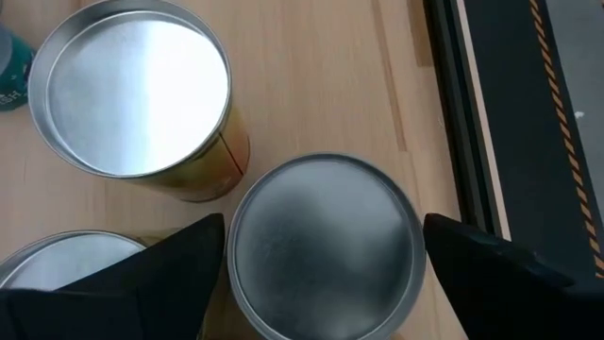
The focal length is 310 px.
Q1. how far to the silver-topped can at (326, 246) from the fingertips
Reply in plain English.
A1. The gap is 18 mm.

